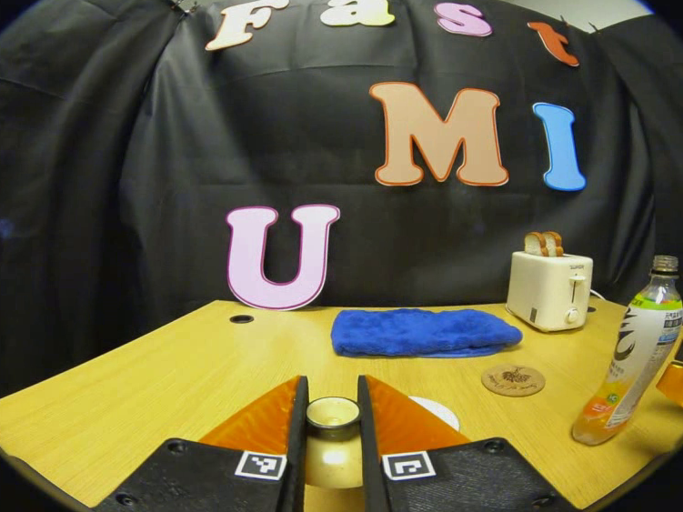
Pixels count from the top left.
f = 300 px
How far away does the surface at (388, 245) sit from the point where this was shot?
77 centimetres
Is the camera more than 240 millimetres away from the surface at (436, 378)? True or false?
True
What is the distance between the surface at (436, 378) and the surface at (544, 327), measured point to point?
31 centimetres
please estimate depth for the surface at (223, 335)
52 centimetres
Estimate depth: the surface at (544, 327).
48 centimetres
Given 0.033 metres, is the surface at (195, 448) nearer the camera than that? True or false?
False
